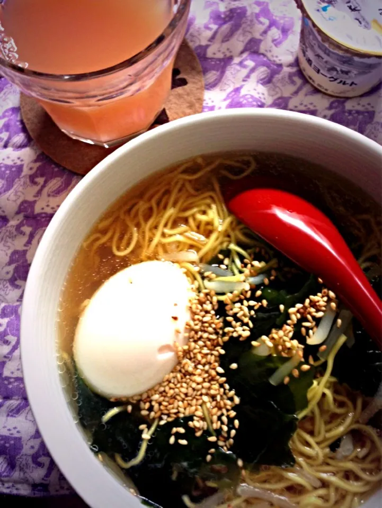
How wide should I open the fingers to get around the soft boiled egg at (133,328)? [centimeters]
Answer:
4.3 cm
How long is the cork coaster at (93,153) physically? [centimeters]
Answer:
8.5 cm
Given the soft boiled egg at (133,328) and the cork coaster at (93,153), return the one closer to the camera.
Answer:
the soft boiled egg
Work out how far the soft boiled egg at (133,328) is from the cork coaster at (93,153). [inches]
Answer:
3.5 in
